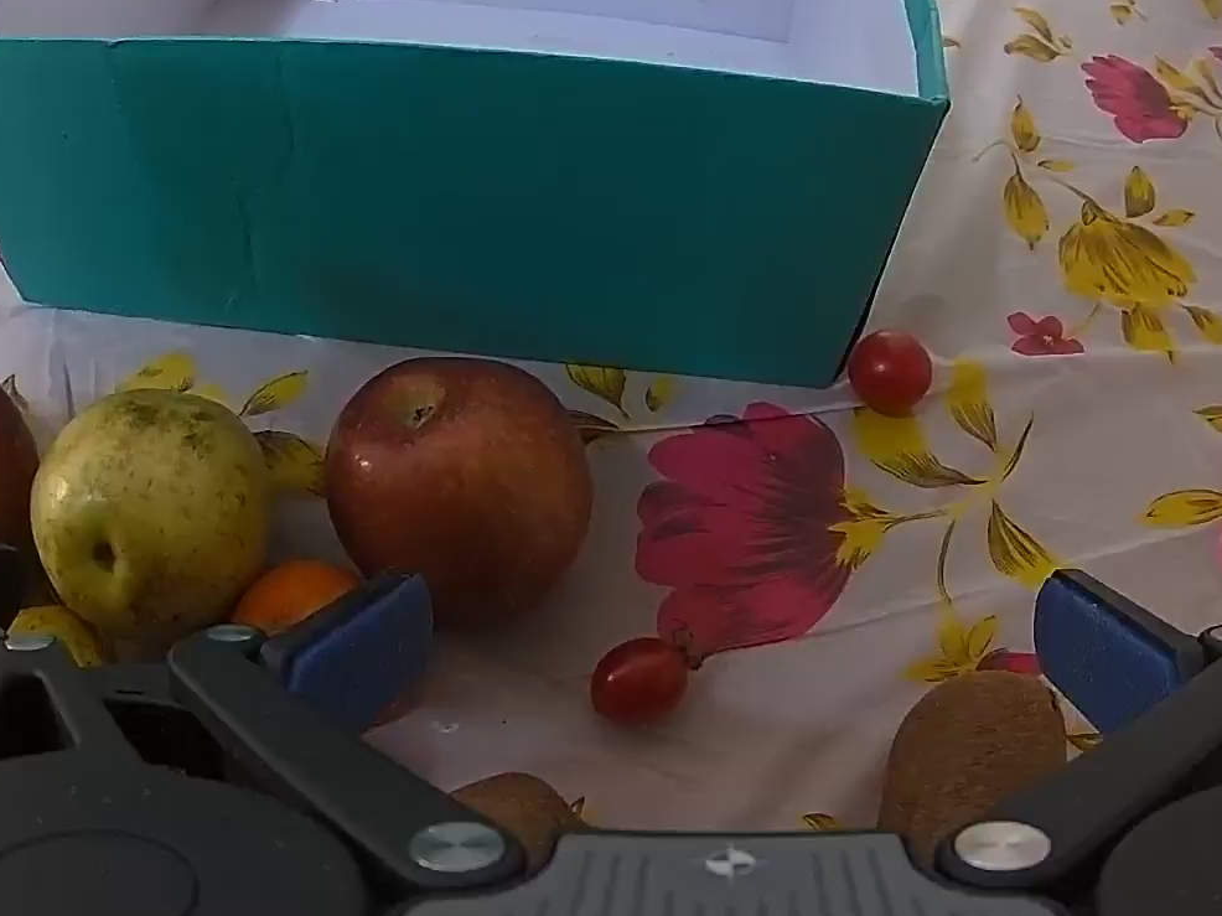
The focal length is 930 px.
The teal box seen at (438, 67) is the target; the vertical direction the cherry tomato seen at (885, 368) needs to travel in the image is up.
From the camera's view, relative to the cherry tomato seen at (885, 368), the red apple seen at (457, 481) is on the left.
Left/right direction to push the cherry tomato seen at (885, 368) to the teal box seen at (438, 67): left.
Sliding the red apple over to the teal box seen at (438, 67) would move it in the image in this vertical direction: up.
